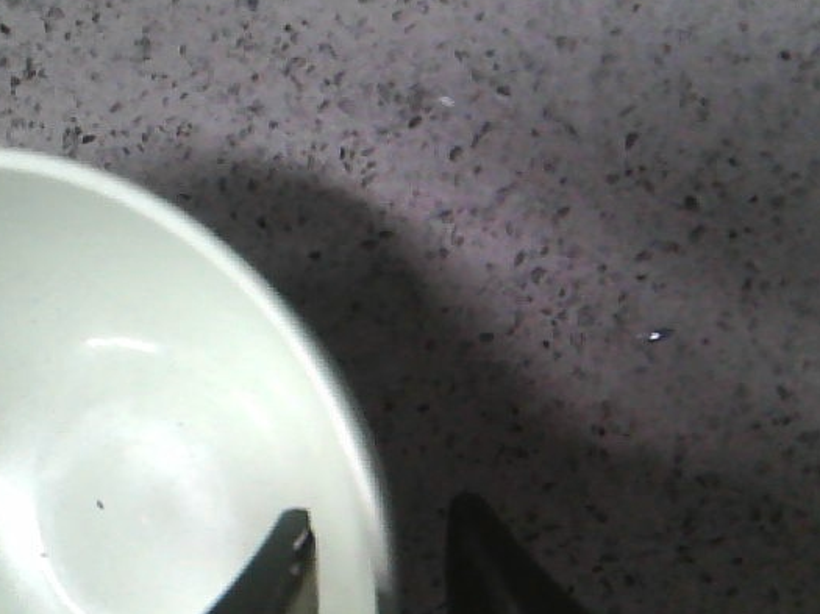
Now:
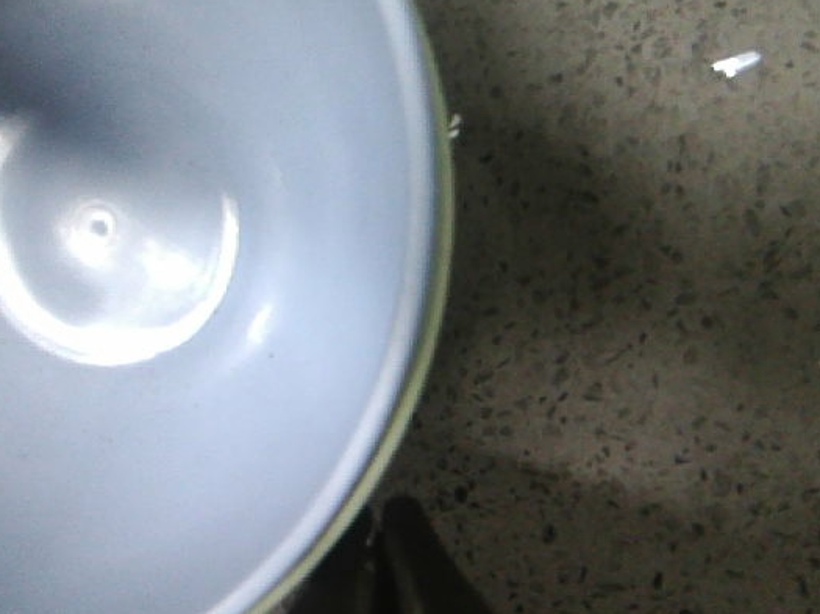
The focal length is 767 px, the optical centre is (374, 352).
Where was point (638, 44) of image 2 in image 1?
[562, 314]
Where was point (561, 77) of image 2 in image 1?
[490, 340]
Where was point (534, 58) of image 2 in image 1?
[465, 320]
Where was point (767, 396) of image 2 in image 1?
out of view
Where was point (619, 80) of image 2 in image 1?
[545, 347]
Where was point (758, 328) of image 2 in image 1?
[675, 596]
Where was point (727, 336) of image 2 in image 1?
[646, 601]
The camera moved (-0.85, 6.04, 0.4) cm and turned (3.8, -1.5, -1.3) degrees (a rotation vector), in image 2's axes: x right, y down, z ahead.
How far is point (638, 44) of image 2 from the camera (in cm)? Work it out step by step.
Same point in image 1: (562, 314)
Lens distortion: small
Corrected for the turn = (562, 314) rotated by (-3.8, 1.5, 1.3) degrees = (583, 369)
Parallax in y = 369 - 44 = 325 px
Pixels from centre = 369 - 352 = 17 px
Depth = (focal length * move down - pixels from centre * move ahead) / parallax = (767 * 6.04 - 17 * 0.4) / 325 = (4632.68 - 6.8) / 325 = 4625.88 / 325 = 14.2 cm
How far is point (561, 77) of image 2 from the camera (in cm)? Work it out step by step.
Same point in image 1: (490, 340)
Lens distortion: small
Corrected for the turn = (490, 340) rotated by (-3.8, 1.5, 1.3) degrees = (510, 394)
Parallax in y = 394 - 77 = 317 px
Pixels from centre = 394 - 352 = 42 px
Depth = (focal length * move down - pixels from centre * move ahead) / parallax = (767 * 6.04 - 42 * 0.4) / 317 = (4632.68 - 16.8) / 317 = 4615.88 / 317 = 14.6 cm
